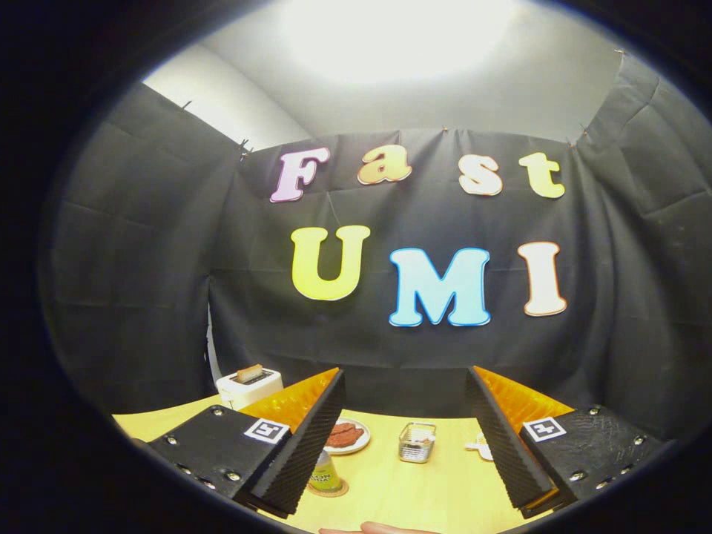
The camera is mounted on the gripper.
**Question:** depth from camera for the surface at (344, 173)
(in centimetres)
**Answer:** 102.6

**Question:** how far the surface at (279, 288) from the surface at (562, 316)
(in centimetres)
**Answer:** 108.9

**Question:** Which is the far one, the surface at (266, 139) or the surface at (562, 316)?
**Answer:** surface at (266, 139)

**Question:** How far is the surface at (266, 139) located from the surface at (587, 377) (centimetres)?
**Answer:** 309.4

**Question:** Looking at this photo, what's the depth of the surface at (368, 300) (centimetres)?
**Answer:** 84.5

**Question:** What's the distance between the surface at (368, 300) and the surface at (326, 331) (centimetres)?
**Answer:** 20.7

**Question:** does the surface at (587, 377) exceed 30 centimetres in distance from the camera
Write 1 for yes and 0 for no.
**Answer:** 1

